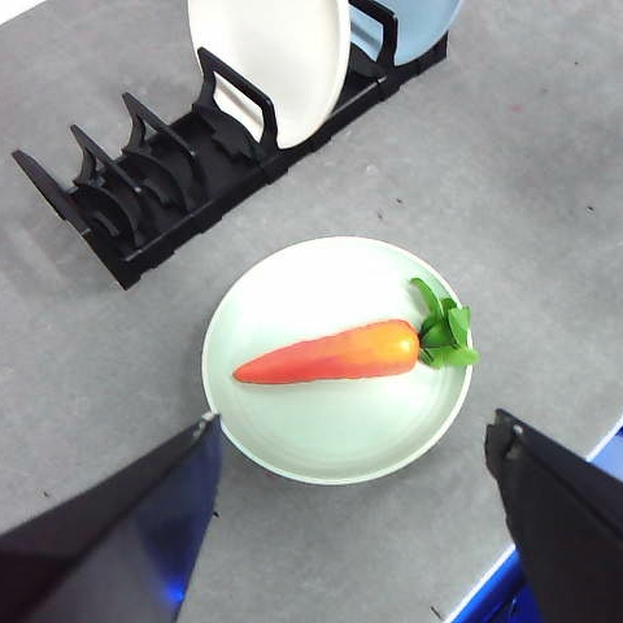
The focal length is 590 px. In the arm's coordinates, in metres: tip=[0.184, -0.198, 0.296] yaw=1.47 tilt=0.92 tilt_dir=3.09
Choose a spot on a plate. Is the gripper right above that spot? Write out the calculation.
Plate: at (321, 440)
Where the gripper would land: (389, 598)
Gap right in the picture ≈ -0.045 m
Gap up in the picture ≈ 0.102 m
Picture right, in the arm's axes = (cos(yaw), sin(yaw)) = (cos(1.47), sin(1.47)) = (0.101, 0.995)
Picture up, in the arm's axes = (-sin(yaw), cos(yaw)) = (-0.995, 0.101)
Move = gap right × picture right + gap up × picture up = -0.045 × (0.101, 0.995) + 0.102 × (-0.995, 0.101) = (-0.106, -0.034) m
Goal = tip + move = (0.184, -0.198) + (-0.106, -0.034) = (0.078, -0.232) m
Distance to move = √((-0.106)² + (-0.034)²) = 0.111 m
Lined up (within 0.02 m)? 0.111 ≥ 0.02, so no
